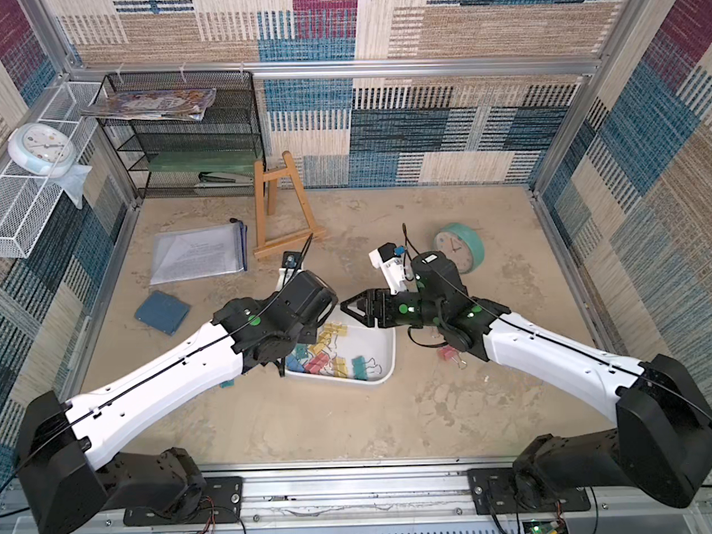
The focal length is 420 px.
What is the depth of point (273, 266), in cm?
106.8
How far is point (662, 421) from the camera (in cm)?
42.4
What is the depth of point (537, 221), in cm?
115.9
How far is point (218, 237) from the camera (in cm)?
111.9
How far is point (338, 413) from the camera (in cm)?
84.4
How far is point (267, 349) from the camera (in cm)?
51.9
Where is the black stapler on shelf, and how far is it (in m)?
(206, 176), 1.121 m
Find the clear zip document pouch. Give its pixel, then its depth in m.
(180, 256), 1.081 m
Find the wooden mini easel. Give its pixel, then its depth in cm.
(284, 218), 116.9 cm
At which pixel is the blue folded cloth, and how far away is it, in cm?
(158, 306), 98.1 cm
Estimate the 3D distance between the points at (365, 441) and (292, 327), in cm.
38.9
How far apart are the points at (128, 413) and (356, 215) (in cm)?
82.9
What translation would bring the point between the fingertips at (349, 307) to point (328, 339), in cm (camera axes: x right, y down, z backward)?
-3.7, 9.5, -12.9
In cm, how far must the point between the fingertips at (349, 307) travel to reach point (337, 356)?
16.6
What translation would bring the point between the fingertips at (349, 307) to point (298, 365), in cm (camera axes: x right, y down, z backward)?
-10.0, 13.6, -8.0
